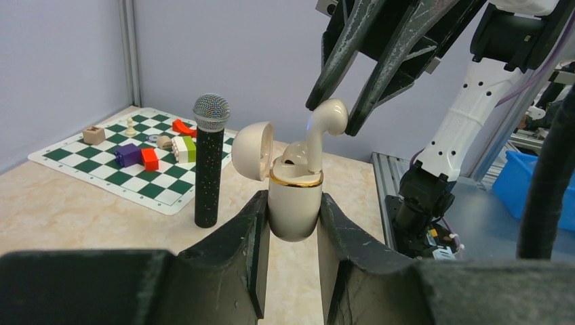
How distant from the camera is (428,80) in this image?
74.7cm

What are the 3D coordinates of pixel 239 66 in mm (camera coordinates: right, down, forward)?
(-144, -260, 792)

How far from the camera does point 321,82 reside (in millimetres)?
114

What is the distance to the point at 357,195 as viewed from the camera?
67.1cm

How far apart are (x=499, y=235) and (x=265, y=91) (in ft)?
2.180

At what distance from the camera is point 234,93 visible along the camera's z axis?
83.2 cm

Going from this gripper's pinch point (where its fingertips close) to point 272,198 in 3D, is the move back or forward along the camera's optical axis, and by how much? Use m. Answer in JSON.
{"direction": "back", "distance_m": 0.031}

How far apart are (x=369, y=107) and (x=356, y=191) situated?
58.9cm

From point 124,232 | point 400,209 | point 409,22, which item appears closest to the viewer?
point 409,22

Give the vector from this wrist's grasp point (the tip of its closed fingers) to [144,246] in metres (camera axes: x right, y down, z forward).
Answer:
(-0.228, 0.110, 0.300)

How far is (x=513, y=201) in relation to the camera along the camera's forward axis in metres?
0.718

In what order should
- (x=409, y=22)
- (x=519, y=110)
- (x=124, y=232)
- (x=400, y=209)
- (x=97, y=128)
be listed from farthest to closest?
(x=519, y=110)
(x=97, y=128)
(x=400, y=209)
(x=124, y=232)
(x=409, y=22)

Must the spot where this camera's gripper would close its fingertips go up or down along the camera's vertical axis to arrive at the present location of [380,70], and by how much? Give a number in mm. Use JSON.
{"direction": "up", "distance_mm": 54}

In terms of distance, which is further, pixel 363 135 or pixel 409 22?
pixel 363 135

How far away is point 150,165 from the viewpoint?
596 mm

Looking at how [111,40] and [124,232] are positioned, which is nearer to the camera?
[124,232]

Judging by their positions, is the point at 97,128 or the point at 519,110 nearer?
the point at 97,128

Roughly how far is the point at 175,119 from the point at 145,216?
0.380m

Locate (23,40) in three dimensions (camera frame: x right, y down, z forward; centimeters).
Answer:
(-49.0, -22.3, 52.9)

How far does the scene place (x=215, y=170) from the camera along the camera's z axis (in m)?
0.451

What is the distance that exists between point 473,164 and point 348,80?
0.438 meters

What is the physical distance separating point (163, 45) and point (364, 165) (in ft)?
2.102

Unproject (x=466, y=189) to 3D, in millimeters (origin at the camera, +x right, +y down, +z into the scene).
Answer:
(469, 72, 785)

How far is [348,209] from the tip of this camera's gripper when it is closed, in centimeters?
49.5

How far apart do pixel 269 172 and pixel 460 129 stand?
17.66 inches

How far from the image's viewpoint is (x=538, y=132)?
116.2 centimetres

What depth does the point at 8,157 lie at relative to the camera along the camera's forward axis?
546 mm
